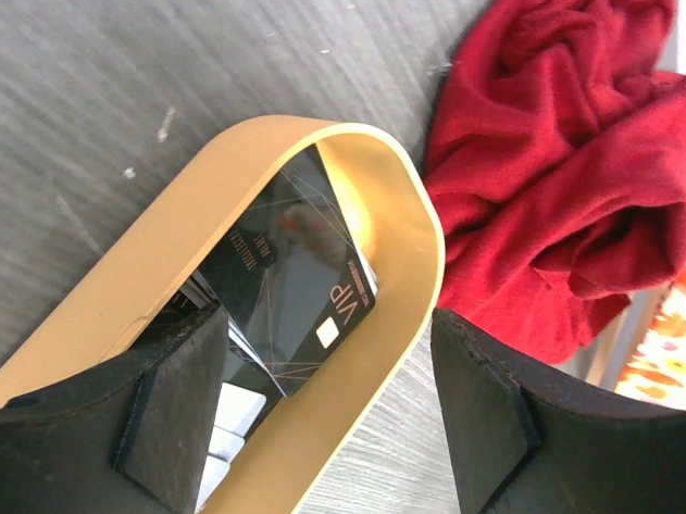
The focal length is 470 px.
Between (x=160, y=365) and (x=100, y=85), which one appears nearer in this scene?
(x=160, y=365)

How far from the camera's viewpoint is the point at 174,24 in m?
0.129

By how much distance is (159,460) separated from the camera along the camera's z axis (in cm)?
9.1

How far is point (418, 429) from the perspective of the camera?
306 mm

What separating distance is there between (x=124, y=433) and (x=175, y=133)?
0.091 m

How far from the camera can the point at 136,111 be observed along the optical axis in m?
0.129

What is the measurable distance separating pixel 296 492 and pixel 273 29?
0.526 ft

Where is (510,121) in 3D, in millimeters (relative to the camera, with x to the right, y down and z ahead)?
(67, -55, 190)

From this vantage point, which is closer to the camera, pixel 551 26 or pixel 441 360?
pixel 441 360

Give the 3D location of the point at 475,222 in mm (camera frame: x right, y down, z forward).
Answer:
(61, -16, 217)

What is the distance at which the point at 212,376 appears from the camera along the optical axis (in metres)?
0.129

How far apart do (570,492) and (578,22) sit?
20.2 cm

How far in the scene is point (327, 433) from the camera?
178 mm

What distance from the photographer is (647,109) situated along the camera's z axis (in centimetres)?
20.1

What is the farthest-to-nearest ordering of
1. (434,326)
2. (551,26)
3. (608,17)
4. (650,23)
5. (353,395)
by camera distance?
(650,23) > (608,17) > (551,26) > (353,395) > (434,326)

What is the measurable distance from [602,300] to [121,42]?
40.7 centimetres

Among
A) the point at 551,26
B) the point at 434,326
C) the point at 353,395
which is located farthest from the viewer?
the point at 551,26

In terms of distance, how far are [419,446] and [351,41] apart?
0.255 m

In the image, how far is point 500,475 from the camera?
0.287 feet

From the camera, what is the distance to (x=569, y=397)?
7.6 centimetres

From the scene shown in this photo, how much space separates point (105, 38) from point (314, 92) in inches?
2.78

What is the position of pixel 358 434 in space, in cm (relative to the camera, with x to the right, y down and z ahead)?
(0.8, 9.8, 25.8)

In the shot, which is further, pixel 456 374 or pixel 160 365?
pixel 456 374
